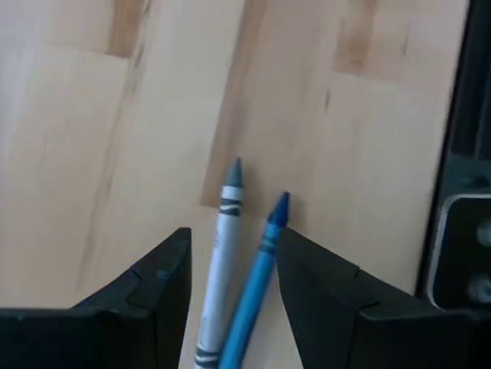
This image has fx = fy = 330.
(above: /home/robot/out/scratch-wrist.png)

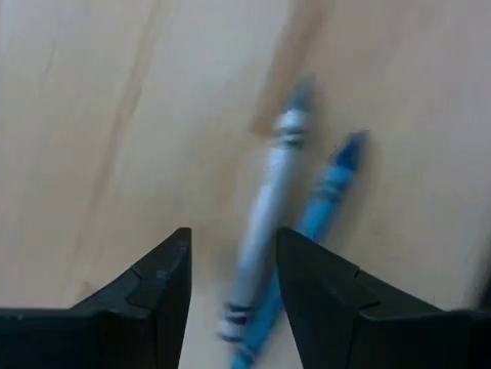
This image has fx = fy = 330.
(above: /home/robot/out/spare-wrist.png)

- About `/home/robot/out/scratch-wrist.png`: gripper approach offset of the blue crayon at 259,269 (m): 0.017
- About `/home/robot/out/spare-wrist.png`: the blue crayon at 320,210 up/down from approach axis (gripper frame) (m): 0.010 up
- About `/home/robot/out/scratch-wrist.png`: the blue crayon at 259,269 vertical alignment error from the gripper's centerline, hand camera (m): 0.020 down
